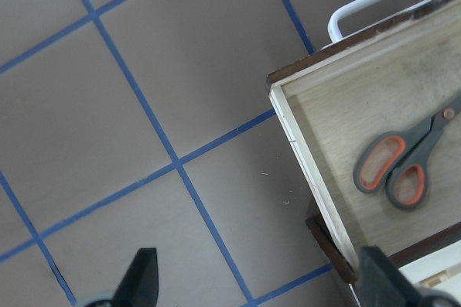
Input: How far must the end effector travel sideways and vertically to aim directly at the scissors in centimetres? Use a full sentence.
Output: To line the gripper up with the scissors, it should move 16.1 cm right and 2.8 cm up.
Input: Would a 10 cm advance of the TCP along its approach vector fall short of the scissors? Reply YES or NO.
Output: YES
